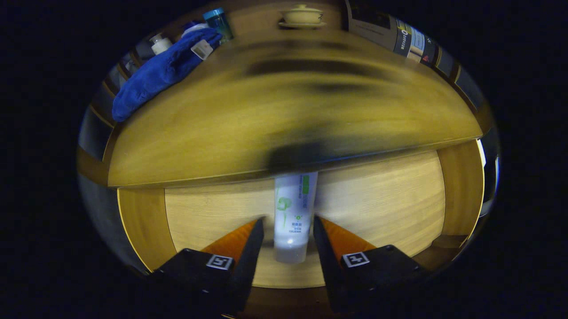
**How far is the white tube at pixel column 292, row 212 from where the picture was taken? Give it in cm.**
around 12.6 cm

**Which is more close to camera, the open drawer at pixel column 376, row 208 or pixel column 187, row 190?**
the open drawer at pixel column 376, row 208

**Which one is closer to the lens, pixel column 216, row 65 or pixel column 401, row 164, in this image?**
pixel column 216, row 65

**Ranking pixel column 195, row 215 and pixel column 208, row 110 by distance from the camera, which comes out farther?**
pixel column 195, row 215

